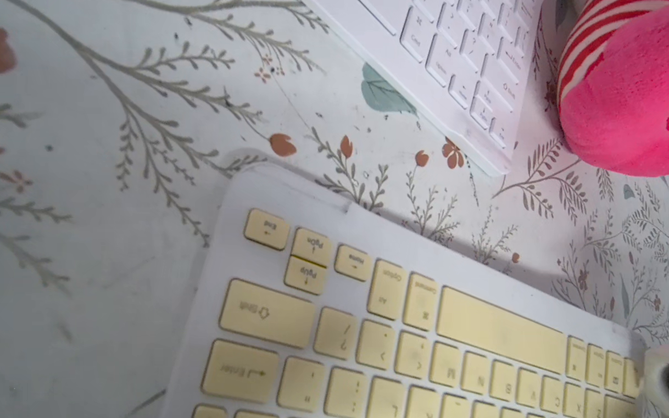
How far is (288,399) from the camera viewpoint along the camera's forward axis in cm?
9.8

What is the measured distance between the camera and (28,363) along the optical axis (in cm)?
7.4

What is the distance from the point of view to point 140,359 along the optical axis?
0.278 feet

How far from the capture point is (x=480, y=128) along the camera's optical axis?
17.2 cm

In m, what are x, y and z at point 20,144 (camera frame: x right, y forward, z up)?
(-0.069, 0.080, 0.013)

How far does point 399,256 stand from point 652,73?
0.157 m

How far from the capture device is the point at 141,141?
0.308 ft

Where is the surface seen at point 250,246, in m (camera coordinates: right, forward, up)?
(-0.024, 0.104, -0.010)

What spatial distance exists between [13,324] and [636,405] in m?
0.274

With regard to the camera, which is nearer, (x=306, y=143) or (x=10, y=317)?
(x=10, y=317)

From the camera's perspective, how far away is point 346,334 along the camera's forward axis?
112mm

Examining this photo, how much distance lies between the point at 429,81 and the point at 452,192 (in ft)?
0.141

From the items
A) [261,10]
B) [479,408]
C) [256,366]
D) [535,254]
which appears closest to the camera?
[256,366]

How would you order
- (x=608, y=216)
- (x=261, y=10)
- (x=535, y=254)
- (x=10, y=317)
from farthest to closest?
(x=608, y=216) → (x=535, y=254) → (x=261, y=10) → (x=10, y=317)

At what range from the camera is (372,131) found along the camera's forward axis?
13.7 cm

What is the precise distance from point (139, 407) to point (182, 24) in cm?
9.3

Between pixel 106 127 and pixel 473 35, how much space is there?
0.158 meters

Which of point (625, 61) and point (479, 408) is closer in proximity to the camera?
point (479, 408)

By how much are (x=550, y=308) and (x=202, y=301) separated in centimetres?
16.3

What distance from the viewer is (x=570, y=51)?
0.225 metres

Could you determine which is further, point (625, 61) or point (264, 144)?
point (625, 61)

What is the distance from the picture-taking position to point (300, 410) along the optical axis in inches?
3.91

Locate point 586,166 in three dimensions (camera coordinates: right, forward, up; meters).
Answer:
(0.152, 0.232, 0.023)
